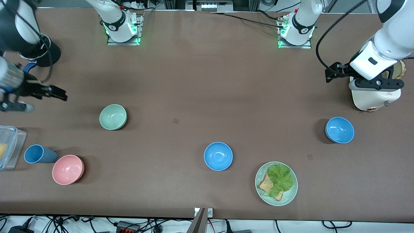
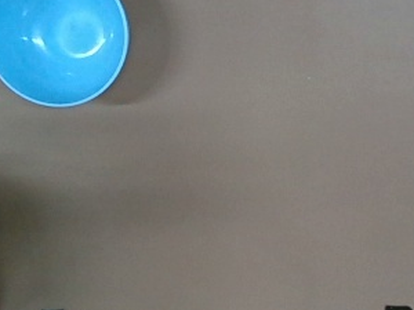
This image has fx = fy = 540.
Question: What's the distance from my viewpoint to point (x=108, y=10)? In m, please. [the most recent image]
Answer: 0.516

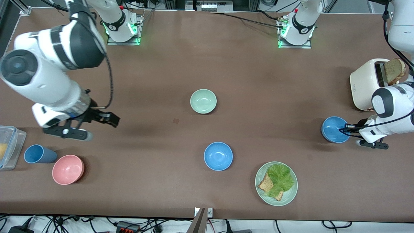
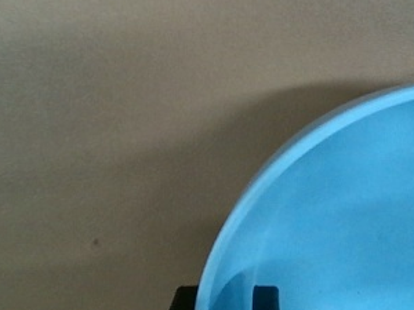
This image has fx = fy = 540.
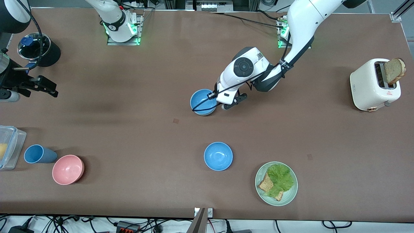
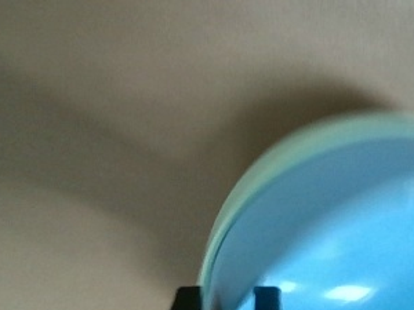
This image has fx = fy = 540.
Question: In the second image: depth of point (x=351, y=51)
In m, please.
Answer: 0.508

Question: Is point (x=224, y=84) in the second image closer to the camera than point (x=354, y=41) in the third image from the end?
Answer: no

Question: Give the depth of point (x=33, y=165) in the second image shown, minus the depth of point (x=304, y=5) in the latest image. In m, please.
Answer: 0.377

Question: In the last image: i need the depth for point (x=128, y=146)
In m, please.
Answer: 0.232

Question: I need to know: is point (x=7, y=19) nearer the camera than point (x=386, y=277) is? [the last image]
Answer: yes

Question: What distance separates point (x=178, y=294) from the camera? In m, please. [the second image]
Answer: 0.601

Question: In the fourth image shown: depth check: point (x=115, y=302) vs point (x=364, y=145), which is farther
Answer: point (x=115, y=302)

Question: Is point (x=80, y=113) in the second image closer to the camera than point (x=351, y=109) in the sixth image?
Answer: no

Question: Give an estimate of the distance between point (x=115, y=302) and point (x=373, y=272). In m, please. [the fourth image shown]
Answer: 0.089

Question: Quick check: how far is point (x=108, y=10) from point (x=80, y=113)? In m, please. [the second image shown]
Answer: 0.112

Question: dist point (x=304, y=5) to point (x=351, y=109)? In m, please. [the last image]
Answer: 0.051

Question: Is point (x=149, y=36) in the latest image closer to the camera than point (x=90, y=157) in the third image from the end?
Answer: no

